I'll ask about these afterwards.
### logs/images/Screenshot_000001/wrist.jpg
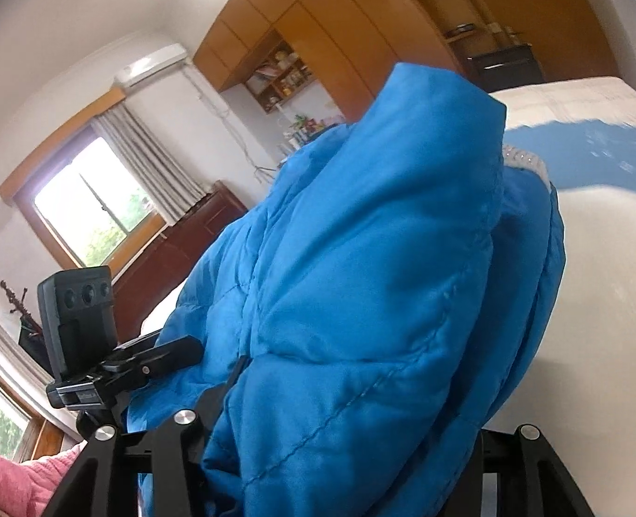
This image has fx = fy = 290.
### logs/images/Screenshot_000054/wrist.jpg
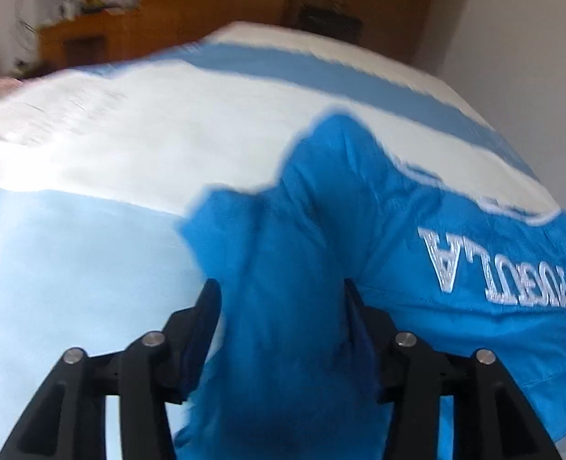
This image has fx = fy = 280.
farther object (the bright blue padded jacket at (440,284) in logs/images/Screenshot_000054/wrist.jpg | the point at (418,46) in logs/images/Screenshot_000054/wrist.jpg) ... point at (418,46) in logs/images/Screenshot_000054/wrist.jpg
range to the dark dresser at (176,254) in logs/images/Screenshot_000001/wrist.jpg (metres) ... 2.35
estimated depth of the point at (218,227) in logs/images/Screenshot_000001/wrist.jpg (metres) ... 2.58
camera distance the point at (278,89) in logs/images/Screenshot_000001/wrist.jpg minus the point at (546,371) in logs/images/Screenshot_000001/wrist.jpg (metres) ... 2.61
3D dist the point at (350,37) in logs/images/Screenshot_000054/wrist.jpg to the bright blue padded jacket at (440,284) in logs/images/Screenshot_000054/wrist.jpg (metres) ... 1.94
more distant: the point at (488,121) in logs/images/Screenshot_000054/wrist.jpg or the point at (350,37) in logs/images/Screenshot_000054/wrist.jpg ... point at (350,37) in logs/images/Screenshot_000054/wrist.jpg
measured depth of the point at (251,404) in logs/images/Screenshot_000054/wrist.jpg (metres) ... 0.08
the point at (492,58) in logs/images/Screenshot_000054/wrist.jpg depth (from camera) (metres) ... 1.14
